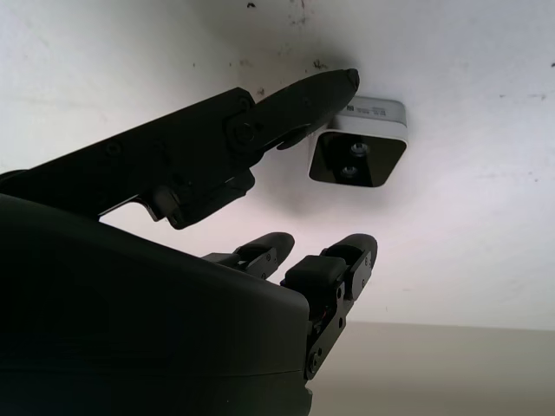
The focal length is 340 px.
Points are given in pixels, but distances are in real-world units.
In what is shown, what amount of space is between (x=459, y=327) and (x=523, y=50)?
1.814 ft

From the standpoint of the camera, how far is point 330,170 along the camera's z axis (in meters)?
0.173

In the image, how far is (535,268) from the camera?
31.6cm

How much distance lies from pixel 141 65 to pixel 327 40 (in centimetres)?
8.8

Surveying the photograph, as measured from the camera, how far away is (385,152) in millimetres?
157

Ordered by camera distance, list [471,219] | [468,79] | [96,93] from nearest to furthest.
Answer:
[468,79]
[96,93]
[471,219]

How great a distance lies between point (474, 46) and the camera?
0.430 feet

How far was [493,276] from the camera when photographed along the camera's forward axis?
13.63 inches

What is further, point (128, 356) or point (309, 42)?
point (309, 42)

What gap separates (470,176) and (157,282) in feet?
0.665

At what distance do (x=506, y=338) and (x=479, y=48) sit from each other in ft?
2.171

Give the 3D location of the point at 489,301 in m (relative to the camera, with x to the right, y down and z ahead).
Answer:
(0.255, 0.115, 0.421)

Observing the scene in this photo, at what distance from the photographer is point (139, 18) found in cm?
13.9

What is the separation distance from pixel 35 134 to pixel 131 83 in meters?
0.094

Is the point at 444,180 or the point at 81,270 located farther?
the point at 444,180

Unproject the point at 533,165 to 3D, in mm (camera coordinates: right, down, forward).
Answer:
(140, -25, 190)

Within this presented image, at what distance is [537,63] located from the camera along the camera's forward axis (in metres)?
0.134

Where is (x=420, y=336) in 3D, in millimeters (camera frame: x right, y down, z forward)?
(244, 231, 611)

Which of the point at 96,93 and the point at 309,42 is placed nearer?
the point at 309,42

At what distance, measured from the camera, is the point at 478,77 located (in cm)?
14.3

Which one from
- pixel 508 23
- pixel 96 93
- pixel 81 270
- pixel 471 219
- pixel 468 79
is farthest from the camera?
pixel 471 219

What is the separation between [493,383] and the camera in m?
0.671

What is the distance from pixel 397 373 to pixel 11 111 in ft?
2.391
